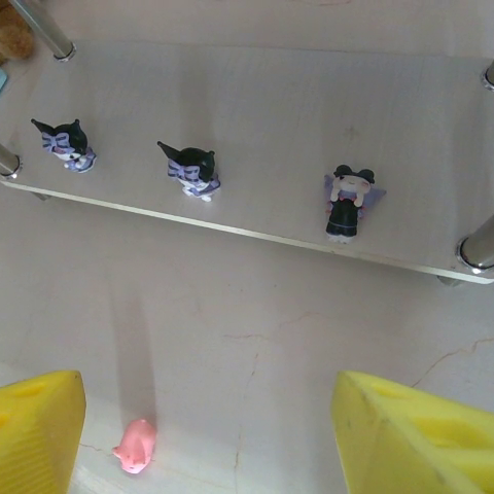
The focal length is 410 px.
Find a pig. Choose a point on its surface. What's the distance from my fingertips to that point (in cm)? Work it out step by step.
Where the fingertips would meet: at (208, 391), depth ≈ 9.4 cm
Pig: at (135, 450), depth ≈ 35.9 cm
Ahead = object depth - fingertip depth = 35.9 - 9.4 = 26.5 cm
Right of the fingertips ≈ -6.2 cm
Down from the fingertips ≈ 14.8 cm
Straight-line distance = √(ahead² + right² + down²) = √(26.5² + (-6.2)² + 14.8²) = 31.0 cm
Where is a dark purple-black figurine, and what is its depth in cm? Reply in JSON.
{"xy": [352, 192], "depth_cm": 30.6}
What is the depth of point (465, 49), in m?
0.426
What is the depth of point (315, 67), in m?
0.391
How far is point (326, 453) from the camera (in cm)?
34.2
